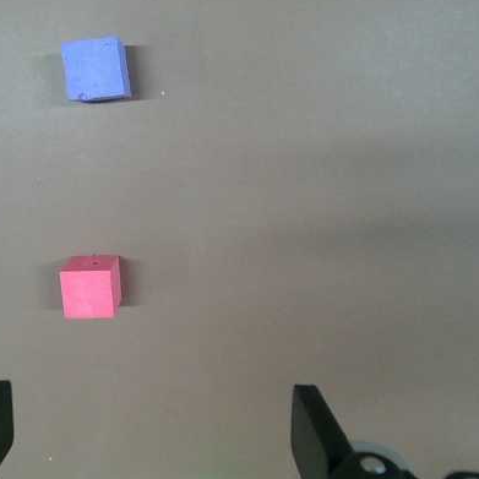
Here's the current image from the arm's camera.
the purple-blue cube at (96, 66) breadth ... 67 millimeters
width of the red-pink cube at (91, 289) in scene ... 72 millimeters
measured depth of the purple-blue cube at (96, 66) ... 494 millimeters
